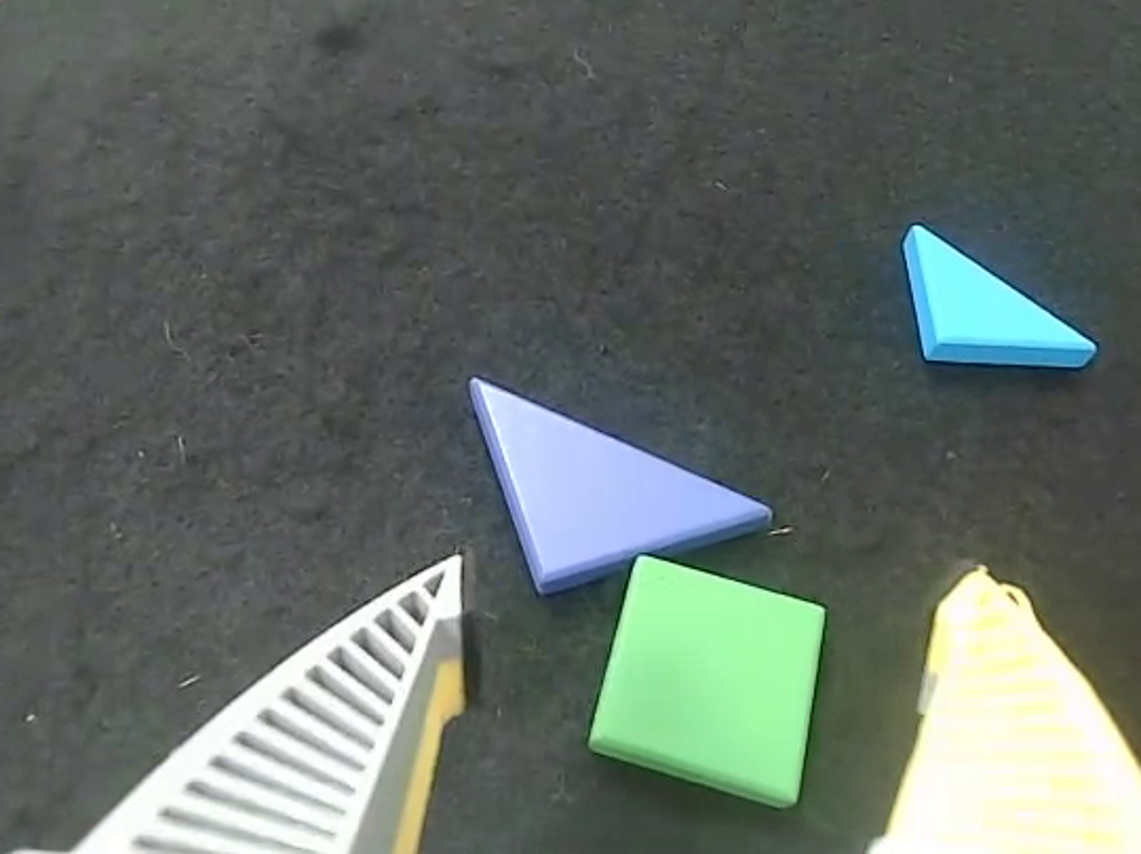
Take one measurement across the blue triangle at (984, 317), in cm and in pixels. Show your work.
True size ≈ 2.2 cm
Endpoints: (953, 364), (1007, 283)
Apparent size = √((1007 - 953)² + (364 - 283)²) = 97 px
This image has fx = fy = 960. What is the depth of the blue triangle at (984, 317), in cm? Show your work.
Depth = focal length · true size / apparent size = 960 · 2.2 / 97 = 21.8 cm
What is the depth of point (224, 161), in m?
0.24
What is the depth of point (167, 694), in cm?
17.0
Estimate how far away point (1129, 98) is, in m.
0.25
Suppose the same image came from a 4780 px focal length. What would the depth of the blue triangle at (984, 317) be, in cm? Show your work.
Depth = focal length · true size / apparent size = 4780 · 2.2 / 97 = 108.4 cm
